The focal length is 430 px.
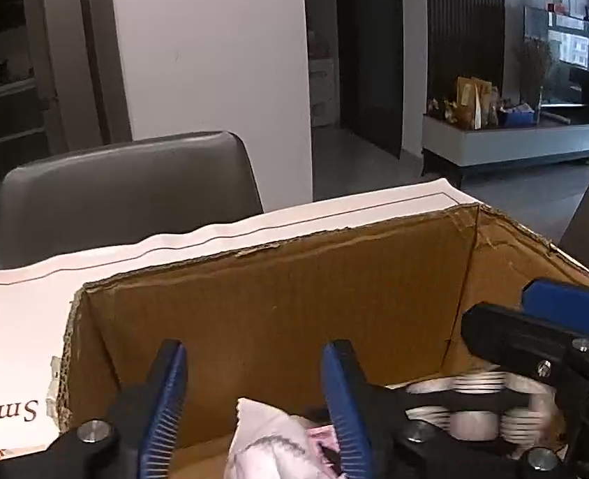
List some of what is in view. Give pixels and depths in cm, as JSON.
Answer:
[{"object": "open cardboard box", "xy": [260, 299], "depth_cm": 21.6}]

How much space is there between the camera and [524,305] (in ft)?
0.504

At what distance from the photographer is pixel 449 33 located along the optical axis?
7.376 feet

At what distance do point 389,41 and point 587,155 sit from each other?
67.75 inches

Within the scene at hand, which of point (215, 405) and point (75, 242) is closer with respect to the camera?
point (215, 405)

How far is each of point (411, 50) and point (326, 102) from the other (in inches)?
45.06

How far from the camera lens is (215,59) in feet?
3.964

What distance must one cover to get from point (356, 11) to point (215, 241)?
302.9 cm

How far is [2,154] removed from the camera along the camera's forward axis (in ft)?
8.593

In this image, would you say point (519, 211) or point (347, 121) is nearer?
point (519, 211)

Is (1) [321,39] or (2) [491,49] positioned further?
(1) [321,39]

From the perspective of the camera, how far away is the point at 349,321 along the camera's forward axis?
0.246 metres

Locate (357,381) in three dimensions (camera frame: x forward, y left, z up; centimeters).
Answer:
(9.9, -1.6, -3.4)

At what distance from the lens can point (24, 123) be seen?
260.2 centimetres

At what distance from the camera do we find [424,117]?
242.1 centimetres

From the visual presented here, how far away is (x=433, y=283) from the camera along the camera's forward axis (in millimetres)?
258

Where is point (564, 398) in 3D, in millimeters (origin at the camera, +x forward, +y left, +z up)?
(86, -68, -39)

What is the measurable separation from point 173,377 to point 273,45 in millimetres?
1315
